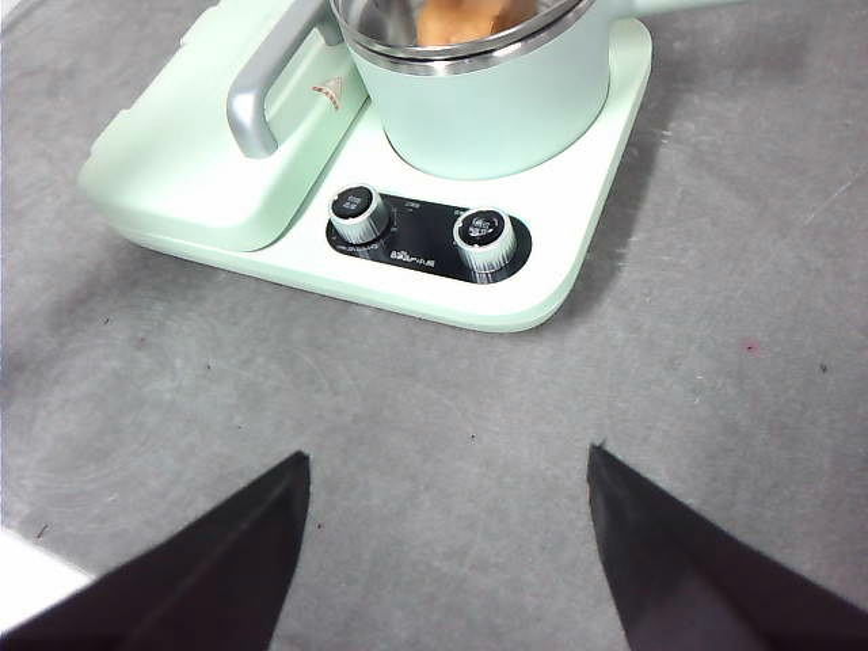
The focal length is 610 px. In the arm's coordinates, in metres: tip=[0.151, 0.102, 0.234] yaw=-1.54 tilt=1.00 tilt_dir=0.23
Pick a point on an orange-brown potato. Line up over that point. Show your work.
Orange-brown potato: at (448, 21)
Where the gripper would land: (575, 629)
Error right in the image ~ -0.020 m
Error up in the image ~ 0.287 m
Image right, in the arm's axes = (cos(yaw), sin(yaw)) = (cos(-1.54), sin(-1.54)) = (0.031, -1.000)
Image up, in the arm's axes = (-sin(yaw), cos(yaw)) = (1.000, 0.031)
Move = error right * image right + error up * image up = -0.020 * (0.031, -1.000) + 0.287 * (1.000, 0.031) = (0.286, 0.029) m
Target = tip + move = (0.151, 0.102) + (0.286, 0.029) = (0.437, 0.131) m
Length of the move = sqrt(0.286**2 + 0.029**2) = 0.287 m
Lined up already (within 0.02 m)? 0.287 >= 0.02, so no
